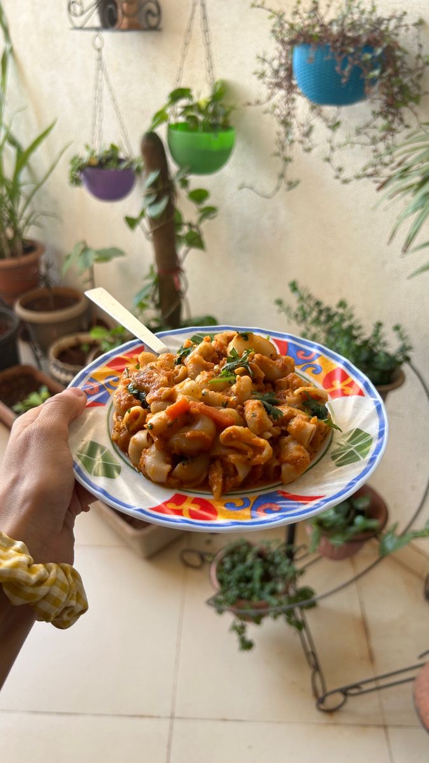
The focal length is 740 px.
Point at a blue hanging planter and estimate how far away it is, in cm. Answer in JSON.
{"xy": [327, 76], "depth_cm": 147.4}
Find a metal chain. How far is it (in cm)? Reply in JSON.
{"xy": [98, 100], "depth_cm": 230.2}
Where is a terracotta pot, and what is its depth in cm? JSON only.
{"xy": [360, 537], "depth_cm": 174.2}
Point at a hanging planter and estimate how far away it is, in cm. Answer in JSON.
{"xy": [99, 159], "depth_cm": 209.4}
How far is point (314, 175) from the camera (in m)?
1.756
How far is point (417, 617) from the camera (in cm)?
184.4
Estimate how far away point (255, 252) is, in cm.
200.1
